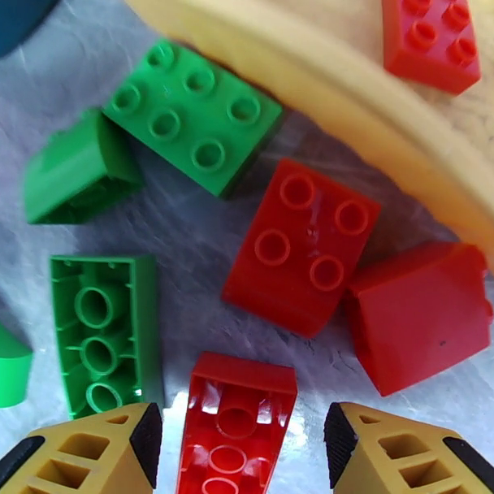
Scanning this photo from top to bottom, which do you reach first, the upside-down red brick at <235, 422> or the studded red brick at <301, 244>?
the studded red brick

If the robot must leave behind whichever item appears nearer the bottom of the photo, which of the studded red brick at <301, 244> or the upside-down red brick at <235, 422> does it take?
the studded red brick

